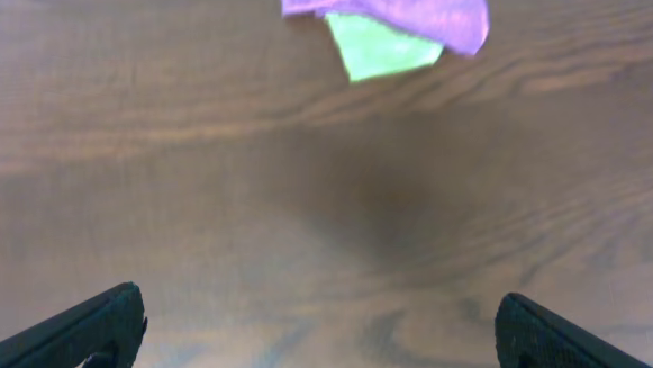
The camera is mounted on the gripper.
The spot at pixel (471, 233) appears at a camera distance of 12.4 inches.
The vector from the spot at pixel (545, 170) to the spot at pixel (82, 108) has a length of 17.9 inches.
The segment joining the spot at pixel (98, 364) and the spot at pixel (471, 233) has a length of 11.5 inches.
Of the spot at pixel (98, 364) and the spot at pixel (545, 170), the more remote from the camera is the spot at pixel (545, 170).
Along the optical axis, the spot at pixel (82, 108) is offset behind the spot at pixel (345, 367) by 3.5 inches.
